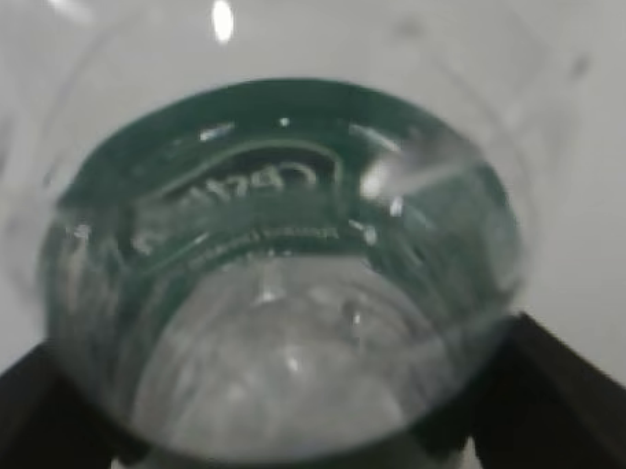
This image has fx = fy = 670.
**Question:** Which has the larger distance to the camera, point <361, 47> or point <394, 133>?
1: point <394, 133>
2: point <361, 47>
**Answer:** 2

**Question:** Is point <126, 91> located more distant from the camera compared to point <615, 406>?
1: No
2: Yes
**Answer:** 2

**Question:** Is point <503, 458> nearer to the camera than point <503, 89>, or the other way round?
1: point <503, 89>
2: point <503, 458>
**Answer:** 2

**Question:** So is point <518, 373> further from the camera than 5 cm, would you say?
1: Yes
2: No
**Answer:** 1

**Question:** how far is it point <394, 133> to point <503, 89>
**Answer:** 5 cm

